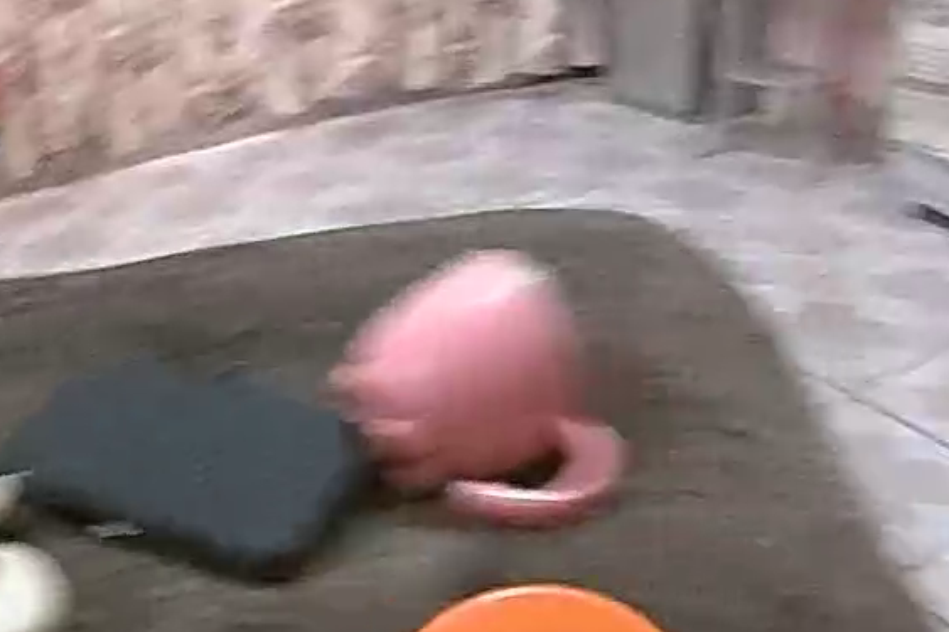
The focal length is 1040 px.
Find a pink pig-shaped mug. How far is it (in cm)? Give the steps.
Position in the image: (461, 388)
Edge pixels: (418, 283), (538, 524)
Apparent size = sqrt((538 - 418)**2 + (524 - 283)**2) = 269 px
Actual size ~ 9.8 cm
Depth = focal length * actual size / apparent size = 1040 * 9.8 / 269 = 37.9 cm
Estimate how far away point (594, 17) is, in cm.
296.0
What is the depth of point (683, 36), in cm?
264.2
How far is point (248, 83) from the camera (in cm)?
253.8
